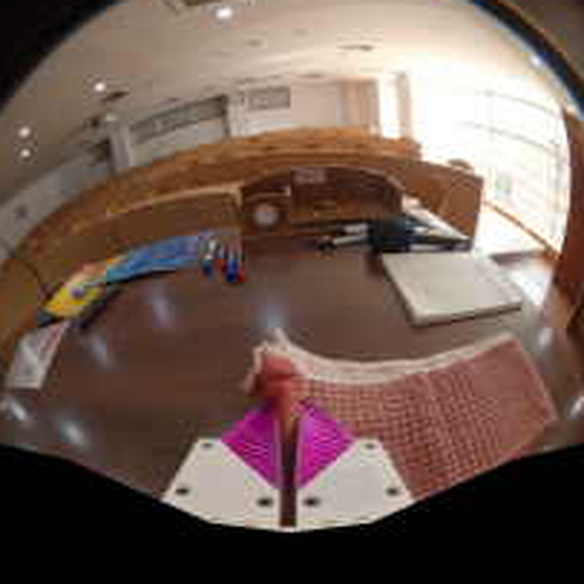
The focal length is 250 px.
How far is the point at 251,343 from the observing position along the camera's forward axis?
0.325 meters

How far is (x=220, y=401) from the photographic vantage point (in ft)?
0.842

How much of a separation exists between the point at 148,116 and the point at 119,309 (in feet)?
24.011

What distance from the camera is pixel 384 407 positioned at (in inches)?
8.33

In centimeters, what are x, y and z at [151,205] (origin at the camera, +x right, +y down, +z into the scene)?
(-137.2, -86.1, 208.1)

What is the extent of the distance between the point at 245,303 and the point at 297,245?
0.203 meters

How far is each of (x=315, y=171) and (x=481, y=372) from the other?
0.573 m

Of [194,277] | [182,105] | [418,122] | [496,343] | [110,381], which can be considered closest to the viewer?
[496,343]

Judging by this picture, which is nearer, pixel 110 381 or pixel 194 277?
pixel 110 381

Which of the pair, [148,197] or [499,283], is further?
[148,197]

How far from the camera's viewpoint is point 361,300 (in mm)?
371

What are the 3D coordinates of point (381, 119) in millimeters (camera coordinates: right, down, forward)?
(2083, -4088, 4582)

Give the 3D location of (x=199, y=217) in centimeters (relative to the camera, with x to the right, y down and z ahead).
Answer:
(-79.2, -65.3, 201.2)

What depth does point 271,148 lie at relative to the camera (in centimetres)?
326.5

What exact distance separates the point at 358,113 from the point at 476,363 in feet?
23.548

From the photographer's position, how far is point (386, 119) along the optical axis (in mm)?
4558

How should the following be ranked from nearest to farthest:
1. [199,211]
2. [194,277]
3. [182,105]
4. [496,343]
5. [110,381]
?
[496,343] < [110,381] < [194,277] < [199,211] < [182,105]

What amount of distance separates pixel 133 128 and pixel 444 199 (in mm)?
7774

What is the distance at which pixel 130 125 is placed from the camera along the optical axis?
463.7 centimetres

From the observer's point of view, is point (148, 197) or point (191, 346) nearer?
point (191, 346)

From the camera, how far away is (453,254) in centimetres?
44.2

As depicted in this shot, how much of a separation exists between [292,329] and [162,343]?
0.197m

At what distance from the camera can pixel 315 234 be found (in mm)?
567
